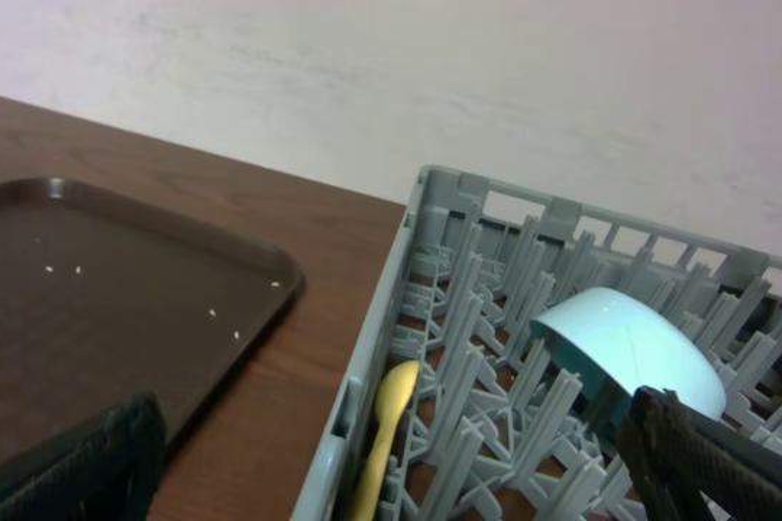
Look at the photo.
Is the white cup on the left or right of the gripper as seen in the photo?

right

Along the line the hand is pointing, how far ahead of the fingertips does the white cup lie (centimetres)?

14.4 cm

